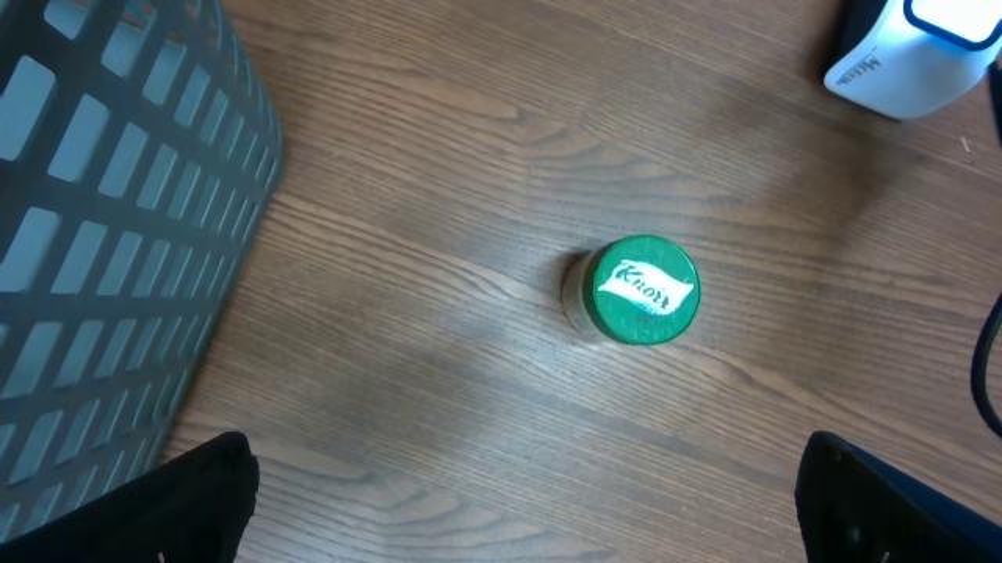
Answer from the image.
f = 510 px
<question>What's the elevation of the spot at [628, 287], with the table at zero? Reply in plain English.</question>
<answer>It's 8.6 cm up.</answer>
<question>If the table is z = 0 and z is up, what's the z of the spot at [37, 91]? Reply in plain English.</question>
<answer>It's 23.2 cm up.</answer>
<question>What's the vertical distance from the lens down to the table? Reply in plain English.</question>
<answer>The camera is at 37.1 cm.</answer>
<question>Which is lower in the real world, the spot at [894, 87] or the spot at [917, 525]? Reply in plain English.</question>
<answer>The spot at [894, 87] is lower.</answer>
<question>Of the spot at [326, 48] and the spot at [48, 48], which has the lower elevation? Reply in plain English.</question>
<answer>The spot at [326, 48] is lower.</answer>
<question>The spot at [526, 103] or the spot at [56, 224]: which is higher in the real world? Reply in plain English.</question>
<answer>It's the spot at [56, 224].</answer>
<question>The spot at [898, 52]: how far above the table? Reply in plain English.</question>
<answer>It's 5.5 cm up.</answer>
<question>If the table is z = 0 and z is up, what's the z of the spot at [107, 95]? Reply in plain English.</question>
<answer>Its height is 20.8 cm.</answer>
